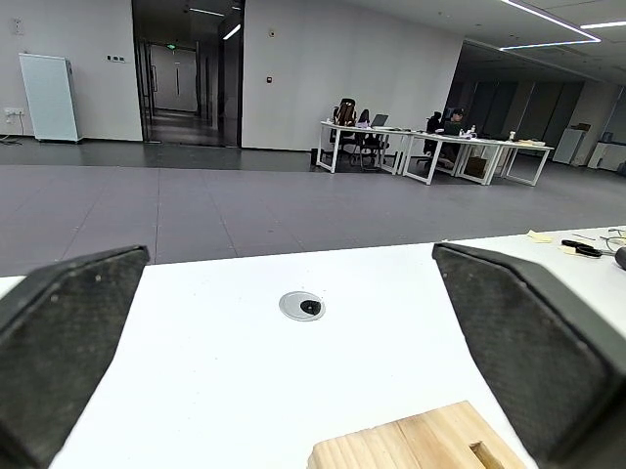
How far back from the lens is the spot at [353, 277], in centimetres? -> 48.8 cm
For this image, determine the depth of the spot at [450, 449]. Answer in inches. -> 8.6 in
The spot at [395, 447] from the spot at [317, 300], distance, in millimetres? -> 217 mm
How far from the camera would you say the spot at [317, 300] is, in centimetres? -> 41.5 cm
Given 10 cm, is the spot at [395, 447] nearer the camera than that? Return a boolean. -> false
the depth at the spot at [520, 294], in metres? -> 0.061 m
